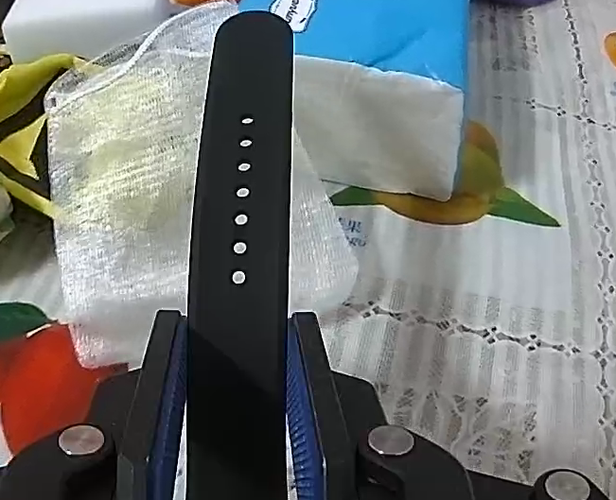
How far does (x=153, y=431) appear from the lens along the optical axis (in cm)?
8.0

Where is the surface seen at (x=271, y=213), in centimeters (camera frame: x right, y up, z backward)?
(-0.8, 0.8, -11.9)

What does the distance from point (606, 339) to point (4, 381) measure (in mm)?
200

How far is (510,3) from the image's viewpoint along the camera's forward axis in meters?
0.297

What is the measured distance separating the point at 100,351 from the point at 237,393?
0.078 m

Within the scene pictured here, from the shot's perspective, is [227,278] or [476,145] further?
[476,145]

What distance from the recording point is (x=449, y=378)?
17.3 centimetres

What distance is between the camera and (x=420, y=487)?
2.81 inches

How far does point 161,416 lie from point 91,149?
0.413 ft

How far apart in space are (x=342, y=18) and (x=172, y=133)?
0.070 metres

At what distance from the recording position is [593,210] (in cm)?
21.2

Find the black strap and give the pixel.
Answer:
(238,199)

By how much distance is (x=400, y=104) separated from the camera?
0.602 ft

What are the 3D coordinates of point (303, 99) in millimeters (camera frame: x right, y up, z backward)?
(-1, 51, -192)

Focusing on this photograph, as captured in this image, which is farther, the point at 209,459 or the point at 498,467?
the point at 498,467

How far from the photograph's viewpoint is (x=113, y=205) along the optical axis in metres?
0.179

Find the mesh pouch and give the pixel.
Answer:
(128, 181)

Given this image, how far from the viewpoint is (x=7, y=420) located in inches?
6.34

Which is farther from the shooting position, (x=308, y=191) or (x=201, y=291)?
(x=308, y=191)
